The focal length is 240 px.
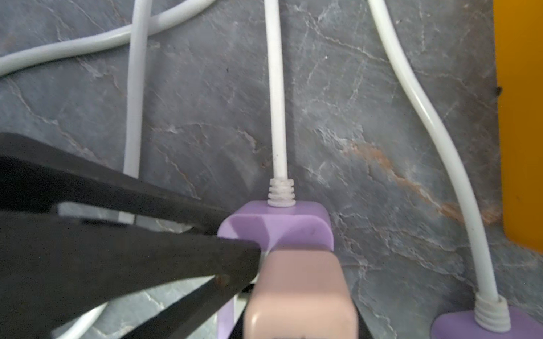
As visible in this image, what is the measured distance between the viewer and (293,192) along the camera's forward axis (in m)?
0.130

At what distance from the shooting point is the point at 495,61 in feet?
0.362

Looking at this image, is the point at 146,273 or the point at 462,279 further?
the point at 462,279

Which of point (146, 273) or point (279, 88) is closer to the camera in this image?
point (146, 273)

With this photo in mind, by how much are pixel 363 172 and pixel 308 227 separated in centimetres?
4.6

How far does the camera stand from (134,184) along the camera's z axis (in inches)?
3.79

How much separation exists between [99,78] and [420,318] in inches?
8.39

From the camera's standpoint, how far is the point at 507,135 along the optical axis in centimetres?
10.6

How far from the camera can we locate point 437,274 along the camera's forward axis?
0.118 m

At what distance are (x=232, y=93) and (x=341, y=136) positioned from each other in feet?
0.204

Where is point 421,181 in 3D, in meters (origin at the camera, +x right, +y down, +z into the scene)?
(0.078, 0.006, 0.118)

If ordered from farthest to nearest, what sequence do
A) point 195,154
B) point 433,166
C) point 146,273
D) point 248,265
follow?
point 195,154 → point 433,166 → point 248,265 → point 146,273

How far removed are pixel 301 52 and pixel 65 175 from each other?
0.108m

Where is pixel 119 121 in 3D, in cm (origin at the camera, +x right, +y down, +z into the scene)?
(-8.4, -2.5, 14.7)

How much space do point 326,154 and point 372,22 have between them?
0.068m

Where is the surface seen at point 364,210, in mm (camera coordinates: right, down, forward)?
(50, 20, 124)

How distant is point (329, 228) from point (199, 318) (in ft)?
0.183

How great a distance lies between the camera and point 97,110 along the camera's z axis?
14.9 centimetres

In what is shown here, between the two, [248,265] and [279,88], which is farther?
[279,88]

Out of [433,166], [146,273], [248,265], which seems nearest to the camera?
[146,273]

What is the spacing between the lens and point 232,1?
0.134 m

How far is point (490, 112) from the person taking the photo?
0.112 m

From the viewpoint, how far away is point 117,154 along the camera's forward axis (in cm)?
14.8
